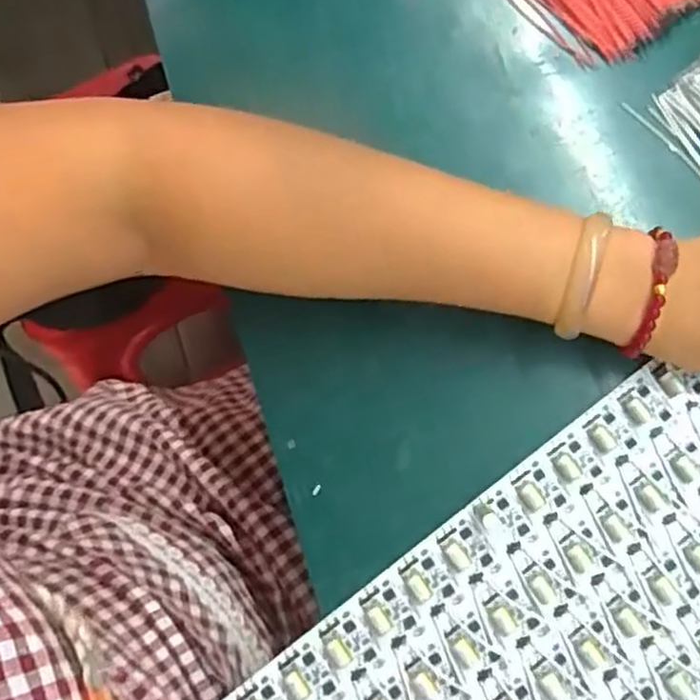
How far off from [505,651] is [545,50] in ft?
1.036

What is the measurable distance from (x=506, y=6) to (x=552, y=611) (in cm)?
32.7

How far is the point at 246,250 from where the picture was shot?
0.313 meters

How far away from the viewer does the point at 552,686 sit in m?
0.326

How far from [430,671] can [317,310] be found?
0.583 ft

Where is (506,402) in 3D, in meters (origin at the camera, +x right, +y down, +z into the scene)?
(0.078, 0.026, 0.360)

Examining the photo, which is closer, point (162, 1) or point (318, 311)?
point (318, 311)

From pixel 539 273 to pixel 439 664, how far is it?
18.2 centimetres

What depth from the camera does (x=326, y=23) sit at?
42.5cm

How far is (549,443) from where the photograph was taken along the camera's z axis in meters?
0.353

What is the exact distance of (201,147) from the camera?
299 millimetres

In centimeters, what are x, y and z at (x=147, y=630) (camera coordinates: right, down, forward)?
(-9.6, 13.6, 37.9)

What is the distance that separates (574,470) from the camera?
347 mm

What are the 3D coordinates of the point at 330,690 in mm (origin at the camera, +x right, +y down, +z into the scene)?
(-7, 154, 341)

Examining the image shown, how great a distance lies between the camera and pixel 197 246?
1.011ft

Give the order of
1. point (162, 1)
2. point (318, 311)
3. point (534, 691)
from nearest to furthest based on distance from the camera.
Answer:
point (534, 691), point (318, 311), point (162, 1)

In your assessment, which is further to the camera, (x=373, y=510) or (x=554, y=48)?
(x=554, y=48)

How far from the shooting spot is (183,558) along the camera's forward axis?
430mm

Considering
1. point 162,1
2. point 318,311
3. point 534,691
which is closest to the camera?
point 534,691

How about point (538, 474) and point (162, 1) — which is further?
point (162, 1)

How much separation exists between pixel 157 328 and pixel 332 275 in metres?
0.505

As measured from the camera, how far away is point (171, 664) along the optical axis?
37.3 cm

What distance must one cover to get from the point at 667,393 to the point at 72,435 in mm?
371
